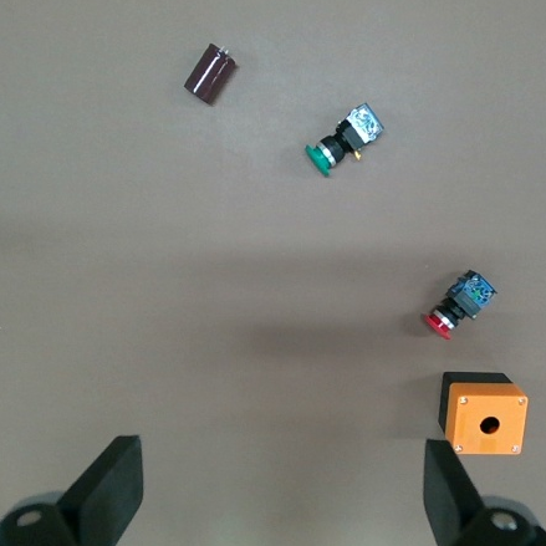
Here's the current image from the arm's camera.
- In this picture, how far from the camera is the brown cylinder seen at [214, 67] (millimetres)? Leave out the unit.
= 476
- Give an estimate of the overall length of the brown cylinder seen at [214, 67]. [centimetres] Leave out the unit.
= 5.4
